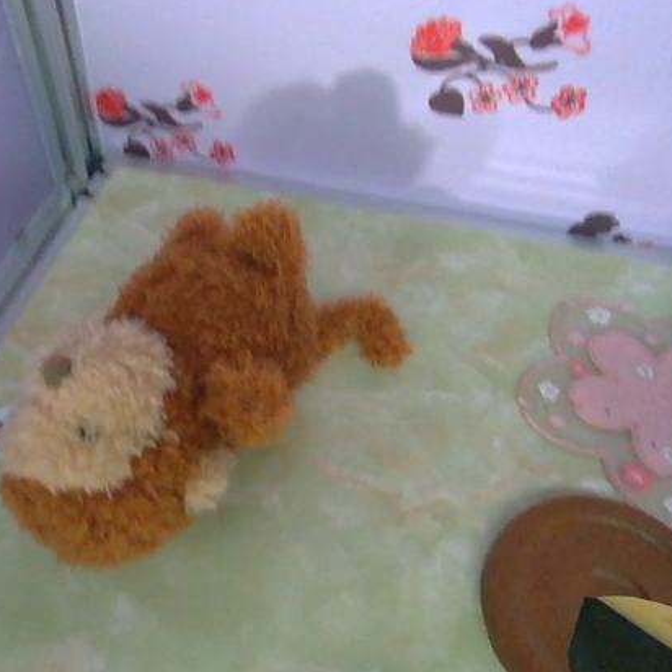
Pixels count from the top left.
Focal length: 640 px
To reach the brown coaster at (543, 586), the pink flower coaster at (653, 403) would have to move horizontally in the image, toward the left.
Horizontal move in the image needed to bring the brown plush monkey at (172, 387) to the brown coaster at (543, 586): right.
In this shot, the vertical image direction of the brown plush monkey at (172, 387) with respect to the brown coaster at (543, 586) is up.
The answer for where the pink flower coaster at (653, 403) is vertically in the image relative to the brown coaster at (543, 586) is up.
